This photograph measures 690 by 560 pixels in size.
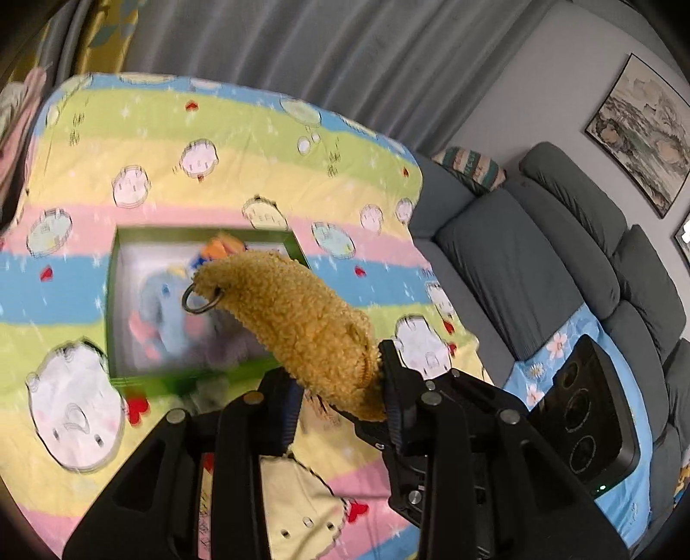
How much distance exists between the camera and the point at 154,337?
216mm

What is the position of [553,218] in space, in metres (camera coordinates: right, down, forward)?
(0.795, -0.243, 0.760)

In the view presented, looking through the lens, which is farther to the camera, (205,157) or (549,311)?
(549,311)

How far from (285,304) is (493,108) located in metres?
1.567

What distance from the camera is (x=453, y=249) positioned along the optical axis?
2.858 feet

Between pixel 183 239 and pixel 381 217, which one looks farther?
pixel 381 217

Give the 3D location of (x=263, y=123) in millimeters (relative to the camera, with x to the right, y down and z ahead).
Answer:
(-164, -316, 441)

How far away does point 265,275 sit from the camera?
0.105 metres

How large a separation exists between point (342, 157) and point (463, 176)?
66.7cm

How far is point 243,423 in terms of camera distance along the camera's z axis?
0.210 feet

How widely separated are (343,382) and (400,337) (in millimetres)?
391

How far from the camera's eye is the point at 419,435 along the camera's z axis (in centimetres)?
6.7

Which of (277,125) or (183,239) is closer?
(183,239)

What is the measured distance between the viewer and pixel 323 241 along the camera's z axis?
0.537 metres

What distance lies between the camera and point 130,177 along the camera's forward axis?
0.323 m

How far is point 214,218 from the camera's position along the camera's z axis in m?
0.431

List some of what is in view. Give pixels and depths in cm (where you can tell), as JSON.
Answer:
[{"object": "blurred blue plush", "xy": [166, 310], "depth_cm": 20.7}, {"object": "green-rimmed box", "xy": [113, 302]}, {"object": "grey sofa", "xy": [561, 267], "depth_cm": 71.0}, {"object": "fuzzy tan plush", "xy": [298, 318], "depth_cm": 9.6}, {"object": "striped cushion", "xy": [475, 168], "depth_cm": 95.5}, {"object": "cartoon-printed quilt", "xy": [241, 142], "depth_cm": 42.7}]

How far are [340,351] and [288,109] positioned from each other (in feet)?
1.953
